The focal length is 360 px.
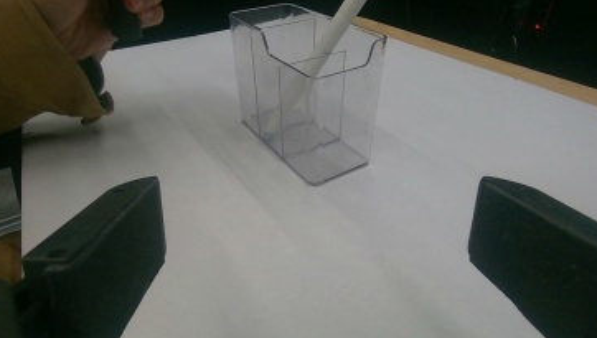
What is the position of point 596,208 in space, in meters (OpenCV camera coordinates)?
(0.203, 0.027, 0.256)

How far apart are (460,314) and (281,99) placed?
0.173 meters

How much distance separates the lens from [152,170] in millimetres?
285

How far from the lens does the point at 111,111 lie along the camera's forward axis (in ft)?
1.161

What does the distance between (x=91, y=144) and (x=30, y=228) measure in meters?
0.107

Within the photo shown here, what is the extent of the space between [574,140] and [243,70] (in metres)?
0.294

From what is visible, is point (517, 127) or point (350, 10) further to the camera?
point (517, 127)

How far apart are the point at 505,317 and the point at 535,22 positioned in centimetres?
222.6

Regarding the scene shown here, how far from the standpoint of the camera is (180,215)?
0.243 metres

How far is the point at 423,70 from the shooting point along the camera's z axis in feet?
1.511

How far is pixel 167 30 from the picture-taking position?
602 millimetres

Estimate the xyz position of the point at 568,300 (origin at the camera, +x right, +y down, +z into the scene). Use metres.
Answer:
(0.050, 0.025, 0.069)

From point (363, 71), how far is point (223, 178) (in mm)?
130

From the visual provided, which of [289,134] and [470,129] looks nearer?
[289,134]

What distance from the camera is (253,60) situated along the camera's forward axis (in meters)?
0.274

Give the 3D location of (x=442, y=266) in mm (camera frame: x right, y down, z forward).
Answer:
(84, 57, 214)

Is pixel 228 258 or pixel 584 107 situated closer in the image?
pixel 228 258

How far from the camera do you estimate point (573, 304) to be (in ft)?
0.224

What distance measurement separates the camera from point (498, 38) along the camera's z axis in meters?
1.873

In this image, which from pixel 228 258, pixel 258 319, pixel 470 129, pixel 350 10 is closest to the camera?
pixel 258 319

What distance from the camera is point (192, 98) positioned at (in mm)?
394

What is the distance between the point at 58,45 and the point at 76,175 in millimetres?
102

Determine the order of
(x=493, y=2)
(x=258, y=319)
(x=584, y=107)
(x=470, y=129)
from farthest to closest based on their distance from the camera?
(x=493, y=2) > (x=584, y=107) > (x=470, y=129) > (x=258, y=319)
